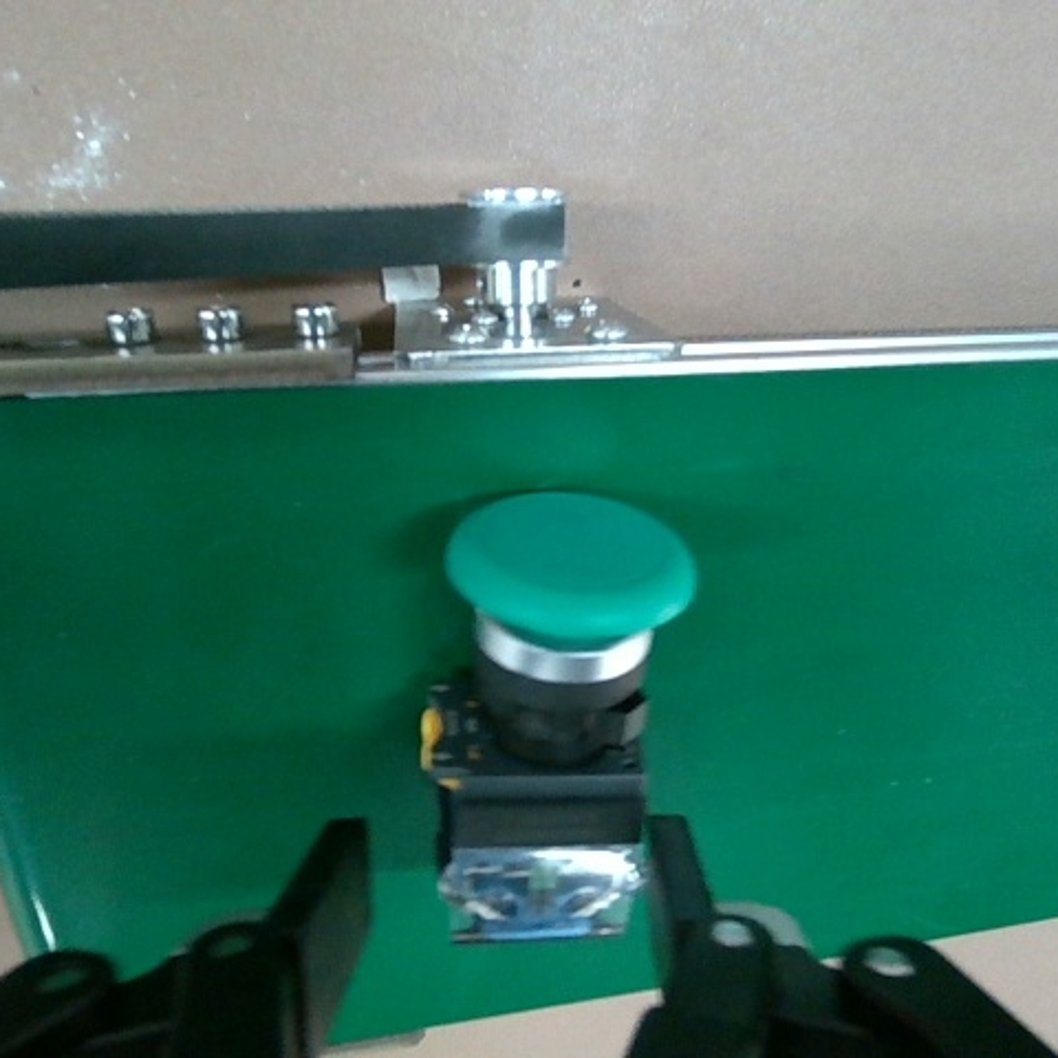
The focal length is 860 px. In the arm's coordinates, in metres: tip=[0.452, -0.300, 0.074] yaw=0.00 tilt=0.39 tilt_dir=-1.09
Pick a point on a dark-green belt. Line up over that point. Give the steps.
Dark-green belt: pixel (909, 571)
Going straight down, the gripper lands at: (508, 861)
Error right in the picture ≈ 0.084 m
Error up in the picture ≈ 0.047 m
Picture right, in the arm's axes = (cos(yaw), sin(yaw)) = (cos(0.00), sin(0.00)) = (1.000, 0.000)
Picture up, in the arm's axes = (-sin(yaw), cos(yaw)) = (0.000, 1.000)
Move = error right × picture right + error up × picture up = 0.084 × (1.000, 0.000) + 0.047 × (0.000, 1.000) = (0.084, 0.047) m
Goal = tip + move = (0.452, -0.300) + (0.084, 0.047) = (0.536, -0.253) m
Distance to move = √(0.084² + 0.047²) = 0.096 m
Lined up to begin with (within 0.02 m)? 0.096 ≥ 0.02, so no
